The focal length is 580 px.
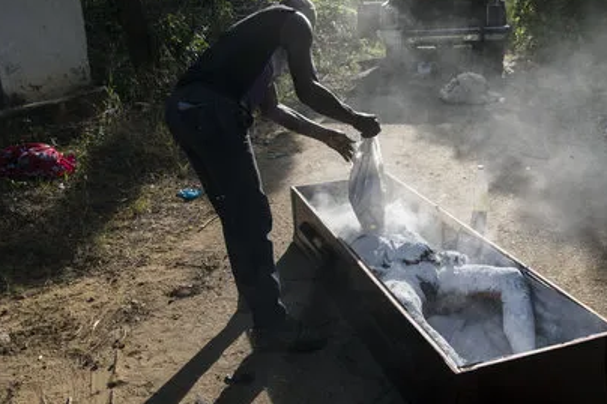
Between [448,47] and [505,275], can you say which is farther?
[448,47]

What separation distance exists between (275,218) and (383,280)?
2240 mm

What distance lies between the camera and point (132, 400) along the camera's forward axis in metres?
2.96

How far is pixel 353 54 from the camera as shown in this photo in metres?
16.5

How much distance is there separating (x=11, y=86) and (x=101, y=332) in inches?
139

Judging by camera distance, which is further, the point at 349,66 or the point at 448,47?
the point at 349,66

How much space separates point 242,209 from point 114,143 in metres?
3.61

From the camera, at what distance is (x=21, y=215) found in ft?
15.7

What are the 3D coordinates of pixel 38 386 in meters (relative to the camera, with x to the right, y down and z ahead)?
(-1.30, 0.91, 3.12)

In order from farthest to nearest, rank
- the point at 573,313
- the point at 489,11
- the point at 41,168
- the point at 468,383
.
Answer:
the point at 489,11 → the point at 41,168 → the point at 573,313 → the point at 468,383

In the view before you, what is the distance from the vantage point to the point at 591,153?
5.98 metres

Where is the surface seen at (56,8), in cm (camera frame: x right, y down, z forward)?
(-262, -208, 643)

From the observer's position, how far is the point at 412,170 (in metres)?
5.99

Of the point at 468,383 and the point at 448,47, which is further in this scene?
the point at 448,47

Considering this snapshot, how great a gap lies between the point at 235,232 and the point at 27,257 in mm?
2097

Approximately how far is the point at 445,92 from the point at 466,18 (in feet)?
8.30

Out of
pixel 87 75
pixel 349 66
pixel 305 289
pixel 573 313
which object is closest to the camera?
pixel 573 313

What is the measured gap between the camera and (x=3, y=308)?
3830 millimetres

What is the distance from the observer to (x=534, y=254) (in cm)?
400

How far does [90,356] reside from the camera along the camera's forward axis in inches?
132

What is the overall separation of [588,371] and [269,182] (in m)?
4.10

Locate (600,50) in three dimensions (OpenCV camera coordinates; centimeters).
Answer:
(494, -252, 909)

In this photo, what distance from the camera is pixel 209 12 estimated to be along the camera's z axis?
9045mm
